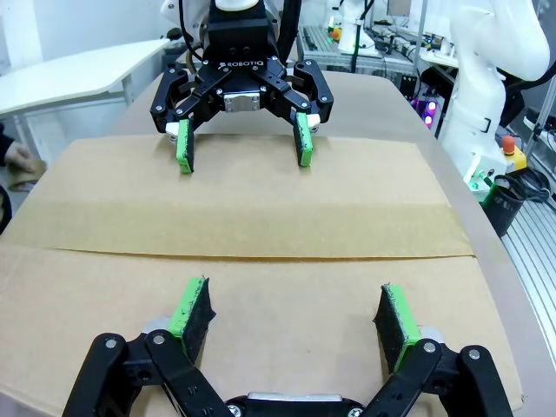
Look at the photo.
> Estimate depth: the spot at pixel (409, 95). (Unit: centimetres) Leave out the unit.
160.1
> Depth of the spot at pixel (297, 131) from the viewer? (Unit: centimetres) Leave out the unit.
23.5
> So how far away from us is the spot at pixel (254, 293) in this picture? (Unit: centimetres) Leave out the unit.
15.9
> Does the spot at pixel (400, 342) lie farther from the camera than the spot at pixel (254, 139)?
Nope.
> For this image, determine the depth of the spot at pixel (92, 188). (Unit: centimetres) Leave out the unit.
20.9
> Not the pixel distance, the real one: how far is the spot at pixel (235, 75) from the spot at pixel (92, 188)? (Unit: centimetres) Leave out the unit.
15.1
> How far back from the lens is the spot at pixel (235, 75)? (Unit: centimetres) Leave out the unit.
25.2
